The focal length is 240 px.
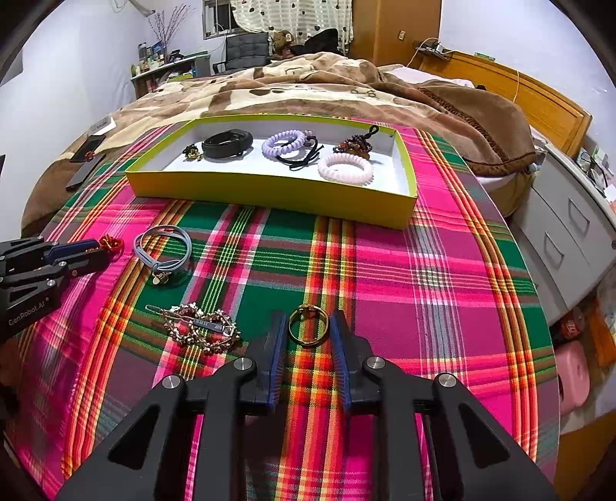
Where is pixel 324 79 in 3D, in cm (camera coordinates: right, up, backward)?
(8.0, 78.0, -81.6)

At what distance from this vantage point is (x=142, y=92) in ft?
4.943

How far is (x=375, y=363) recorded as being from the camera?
7.4cm

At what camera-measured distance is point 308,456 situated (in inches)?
3.26

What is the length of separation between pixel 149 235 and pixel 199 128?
20.6cm

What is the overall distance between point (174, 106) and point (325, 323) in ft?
2.929

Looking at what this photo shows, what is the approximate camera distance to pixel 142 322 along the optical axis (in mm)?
122

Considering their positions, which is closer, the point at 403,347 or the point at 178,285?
the point at 403,347

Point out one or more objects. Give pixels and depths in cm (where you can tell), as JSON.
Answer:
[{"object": "beaded hair clip", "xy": [200, 328], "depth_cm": 12.3}, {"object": "gold ring", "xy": [308, 325]}, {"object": "plaid cloth", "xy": [424, 289], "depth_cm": 14.3}, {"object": "grey hair tie", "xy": [163, 249]}, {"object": "pink coil tie", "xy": [345, 168]}]

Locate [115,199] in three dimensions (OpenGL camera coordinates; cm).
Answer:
(-22.7, 7.0, -20.8)

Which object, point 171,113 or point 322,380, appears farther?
point 171,113

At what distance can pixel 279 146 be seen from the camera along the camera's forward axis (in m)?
0.261

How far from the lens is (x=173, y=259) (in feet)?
0.507

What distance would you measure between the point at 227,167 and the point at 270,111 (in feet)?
1.396

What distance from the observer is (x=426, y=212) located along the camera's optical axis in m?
0.193

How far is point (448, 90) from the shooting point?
60.1 centimetres

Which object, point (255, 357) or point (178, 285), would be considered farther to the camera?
point (178, 285)

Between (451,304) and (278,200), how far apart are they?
0.148 m
